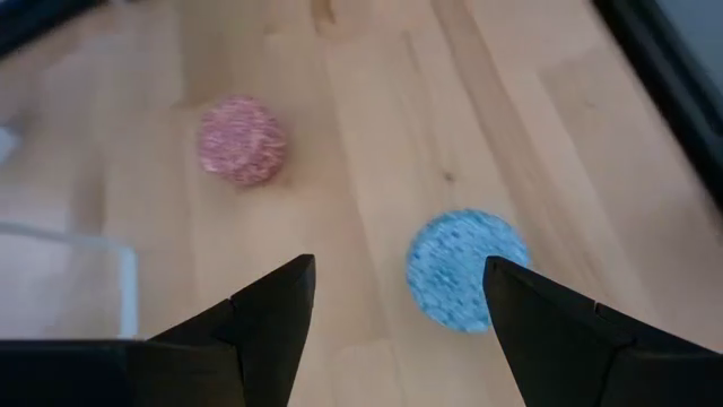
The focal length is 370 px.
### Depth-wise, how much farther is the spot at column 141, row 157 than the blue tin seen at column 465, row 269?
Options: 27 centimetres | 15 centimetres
15 centimetres

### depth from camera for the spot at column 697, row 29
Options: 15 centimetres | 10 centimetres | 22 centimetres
22 centimetres

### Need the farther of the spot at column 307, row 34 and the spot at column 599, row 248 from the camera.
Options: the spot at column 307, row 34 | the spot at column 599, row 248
the spot at column 307, row 34

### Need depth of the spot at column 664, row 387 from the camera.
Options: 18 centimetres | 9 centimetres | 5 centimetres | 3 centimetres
5 centimetres

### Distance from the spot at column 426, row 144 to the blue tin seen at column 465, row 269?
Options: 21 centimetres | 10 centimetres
10 centimetres

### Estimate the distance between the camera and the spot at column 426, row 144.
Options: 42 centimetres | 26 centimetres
26 centimetres

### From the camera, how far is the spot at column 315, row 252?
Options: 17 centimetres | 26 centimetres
26 centimetres

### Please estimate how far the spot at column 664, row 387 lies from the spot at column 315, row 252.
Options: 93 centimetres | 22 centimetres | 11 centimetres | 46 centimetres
22 centimetres

